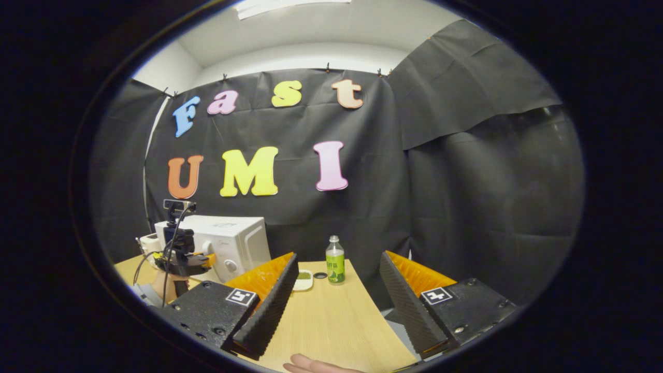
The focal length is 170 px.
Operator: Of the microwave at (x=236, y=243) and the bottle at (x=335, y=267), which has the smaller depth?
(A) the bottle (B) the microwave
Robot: B
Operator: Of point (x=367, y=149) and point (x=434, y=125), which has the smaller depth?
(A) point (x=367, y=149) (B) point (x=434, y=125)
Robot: B
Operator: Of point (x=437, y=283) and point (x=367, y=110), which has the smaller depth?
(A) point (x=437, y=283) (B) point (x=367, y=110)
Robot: A
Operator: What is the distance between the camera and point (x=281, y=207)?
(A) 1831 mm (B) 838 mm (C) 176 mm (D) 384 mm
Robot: B
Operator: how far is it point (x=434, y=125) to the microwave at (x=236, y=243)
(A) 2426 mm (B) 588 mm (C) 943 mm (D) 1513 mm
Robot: C
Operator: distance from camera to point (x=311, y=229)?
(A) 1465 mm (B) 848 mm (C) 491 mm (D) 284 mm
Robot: B
